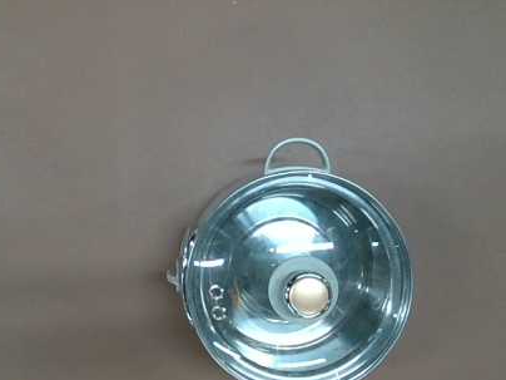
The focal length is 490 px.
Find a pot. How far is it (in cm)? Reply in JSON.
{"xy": [289, 275], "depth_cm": 46.8}
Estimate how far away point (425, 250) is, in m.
0.637
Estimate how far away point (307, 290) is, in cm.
45.8
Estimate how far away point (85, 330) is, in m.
0.643
